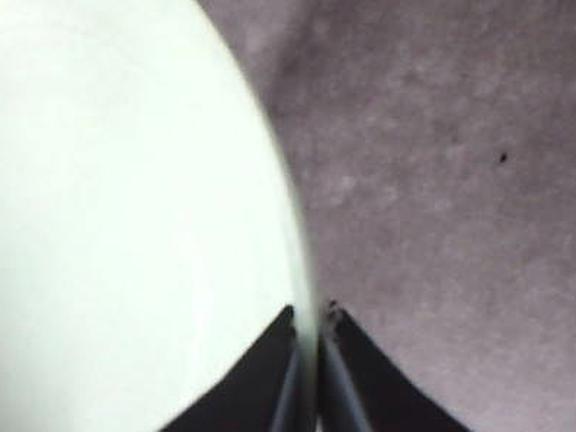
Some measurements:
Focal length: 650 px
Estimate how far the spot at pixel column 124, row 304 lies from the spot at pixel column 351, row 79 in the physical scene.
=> 0.188 m
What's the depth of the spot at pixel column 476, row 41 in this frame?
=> 0.295 m
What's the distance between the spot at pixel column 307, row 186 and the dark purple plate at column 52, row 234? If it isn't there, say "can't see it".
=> can't see it
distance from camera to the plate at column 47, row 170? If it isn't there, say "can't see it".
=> 0.187 m
